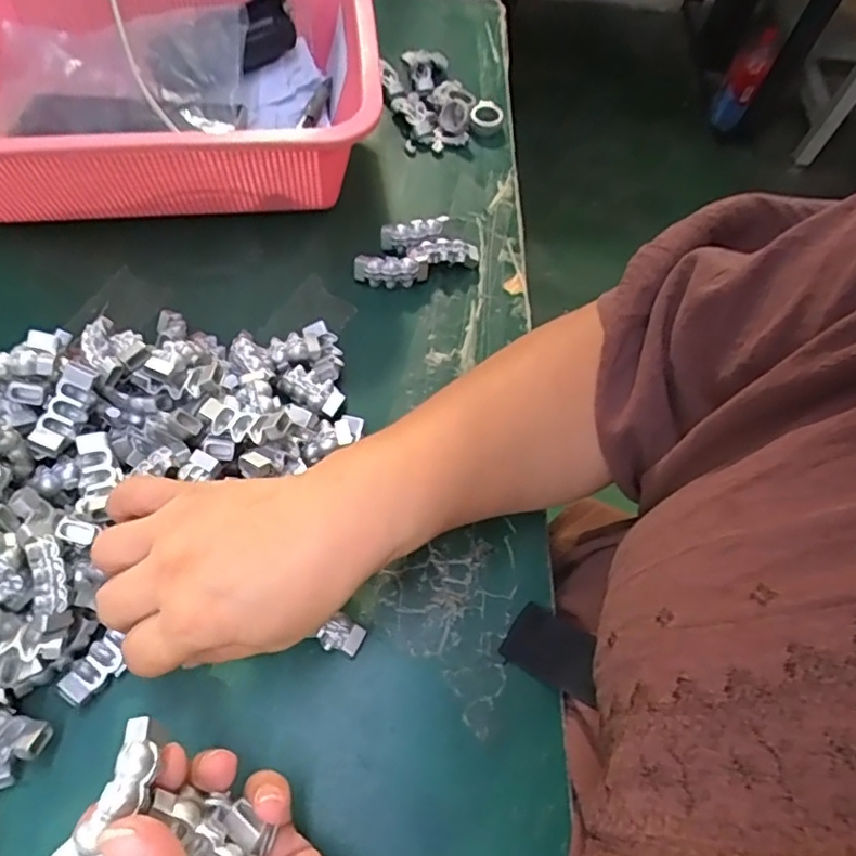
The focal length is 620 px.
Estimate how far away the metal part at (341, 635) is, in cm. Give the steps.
Opposite edges: (322, 626), (358, 652)
Real size: about 2.2 cm
Size in the image = sqrt((358 - 322)^2 + (652 - 626)^2) = 44 px
Distance = focal length * real size / size in the image = 620 * 2.2 / 44 = 31.0 cm
